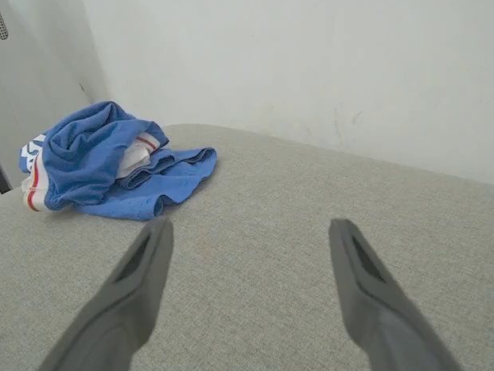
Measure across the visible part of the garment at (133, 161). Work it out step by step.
Actual span: about 21.8 cm
Edges: (22, 151), (212, 169)
Apparent span = sqrt((212 - 22)^2 + (169 - 151)^2) = 191 px
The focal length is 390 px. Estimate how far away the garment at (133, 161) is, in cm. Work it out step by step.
Distance from the camera = focal length * actual span / apparent span = 390 * 21.8 / 191 = 44.5 cm
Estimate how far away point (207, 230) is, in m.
0.34
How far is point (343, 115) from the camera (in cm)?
65.5
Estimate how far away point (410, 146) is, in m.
0.60
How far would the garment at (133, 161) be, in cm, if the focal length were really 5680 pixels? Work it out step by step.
Distance from the camera = focal length * actual span / apparent span = 5680 * 21.8 / 191 = 648.3 cm
